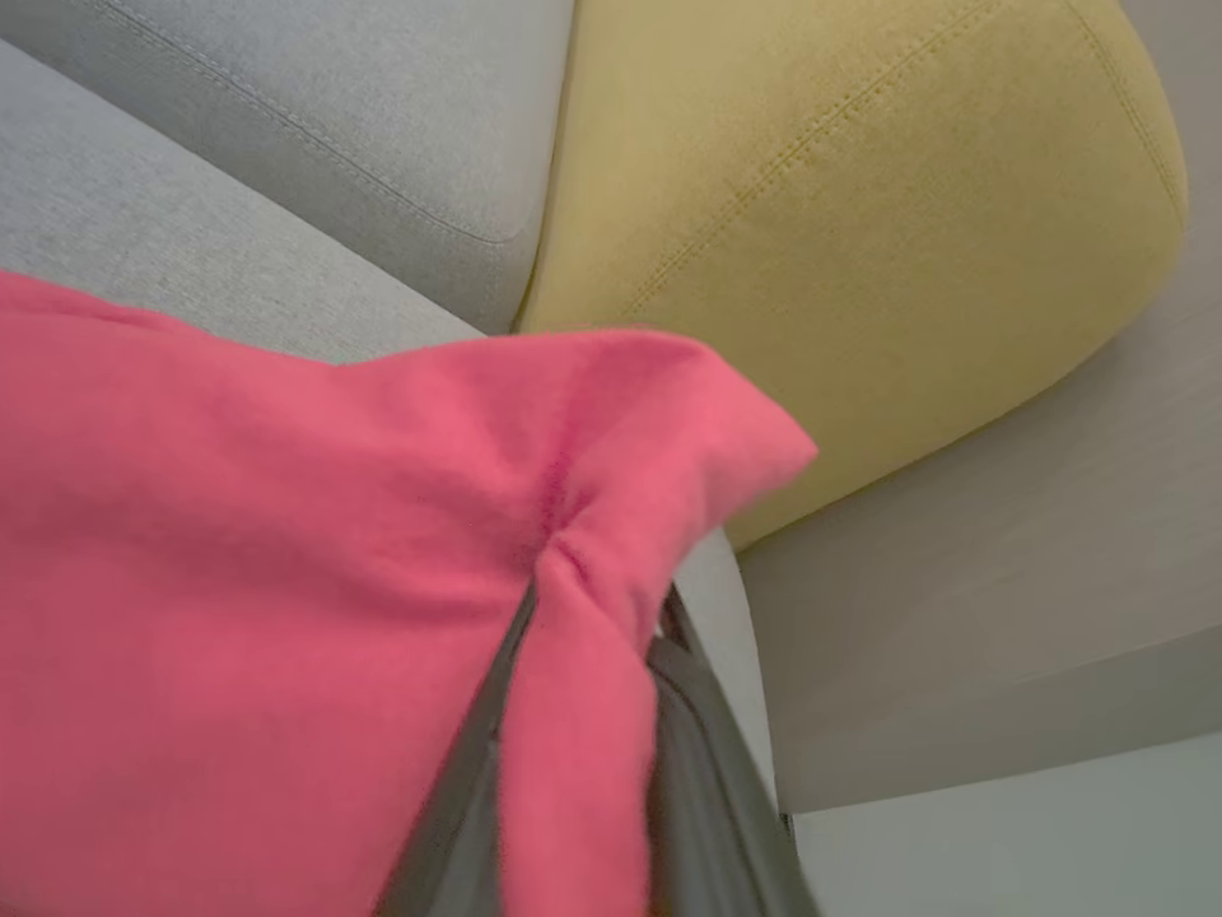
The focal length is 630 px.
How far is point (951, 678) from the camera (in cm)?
44.0
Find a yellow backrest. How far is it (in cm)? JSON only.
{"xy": [833, 229], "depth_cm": 35.6}
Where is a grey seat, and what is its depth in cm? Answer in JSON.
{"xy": [159, 242], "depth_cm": 24.3}
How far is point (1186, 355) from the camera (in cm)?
40.2
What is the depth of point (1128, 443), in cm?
41.0
